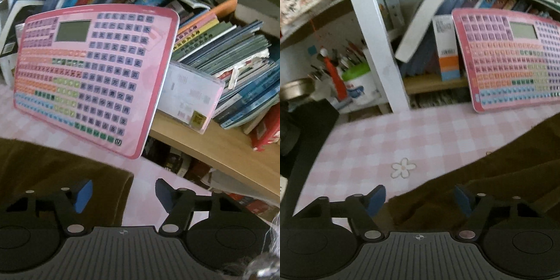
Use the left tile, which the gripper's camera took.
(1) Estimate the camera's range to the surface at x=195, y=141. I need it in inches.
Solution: Maybe 8.7 in.
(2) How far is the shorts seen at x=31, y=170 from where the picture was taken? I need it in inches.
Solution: That's 7.3 in.
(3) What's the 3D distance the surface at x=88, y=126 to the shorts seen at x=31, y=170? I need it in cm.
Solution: I'd say 10.8 cm.
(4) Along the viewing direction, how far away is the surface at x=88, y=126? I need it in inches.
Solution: The surface at x=88, y=126 sits about 9.0 in away.
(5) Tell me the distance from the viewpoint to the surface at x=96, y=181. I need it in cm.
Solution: It's about 18.1 cm away.
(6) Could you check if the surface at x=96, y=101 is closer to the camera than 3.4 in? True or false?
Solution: false
